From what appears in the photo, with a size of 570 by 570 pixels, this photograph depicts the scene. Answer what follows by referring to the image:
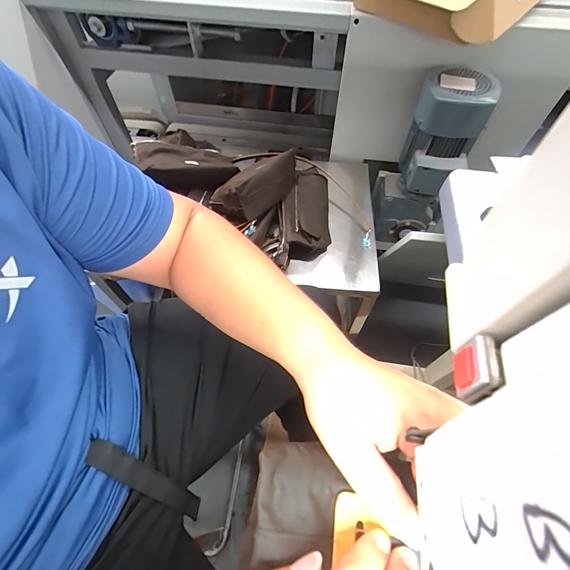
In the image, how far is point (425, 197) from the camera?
0.84 m

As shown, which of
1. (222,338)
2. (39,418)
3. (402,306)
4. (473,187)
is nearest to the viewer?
(39,418)

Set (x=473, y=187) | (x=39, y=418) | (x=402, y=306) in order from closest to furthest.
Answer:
1. (x=39, y=418)
2. (x=473, y=187)
3. (x=402, y=306)

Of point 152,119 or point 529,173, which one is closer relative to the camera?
point 529,173

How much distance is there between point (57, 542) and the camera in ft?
0.91

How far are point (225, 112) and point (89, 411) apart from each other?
1495 mm

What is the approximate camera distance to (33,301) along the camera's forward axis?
0.23 meters

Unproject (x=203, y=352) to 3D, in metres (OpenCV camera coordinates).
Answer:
(-0.114, 0.095, 0.437)

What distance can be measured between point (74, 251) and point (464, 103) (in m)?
0.71

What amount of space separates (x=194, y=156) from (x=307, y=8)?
424mm

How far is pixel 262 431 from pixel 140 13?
1.20 m

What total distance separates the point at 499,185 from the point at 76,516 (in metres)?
0.77

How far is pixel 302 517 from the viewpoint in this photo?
7.57 inches

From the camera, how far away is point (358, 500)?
197mm

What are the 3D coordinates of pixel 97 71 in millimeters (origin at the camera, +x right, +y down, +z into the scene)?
(-554, -632, 919)

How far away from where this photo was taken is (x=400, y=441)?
18.8cm

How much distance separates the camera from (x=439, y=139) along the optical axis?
0.70 m

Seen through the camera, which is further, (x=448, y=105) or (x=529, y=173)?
(x=448, y=105)

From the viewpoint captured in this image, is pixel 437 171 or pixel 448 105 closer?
pixel 448 105

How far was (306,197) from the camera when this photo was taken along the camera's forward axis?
2.584 feet

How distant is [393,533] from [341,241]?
684 millimetres

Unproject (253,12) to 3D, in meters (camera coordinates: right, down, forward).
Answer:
(-0.076, -0.656, 0.746)

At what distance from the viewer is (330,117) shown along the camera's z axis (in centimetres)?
136.7
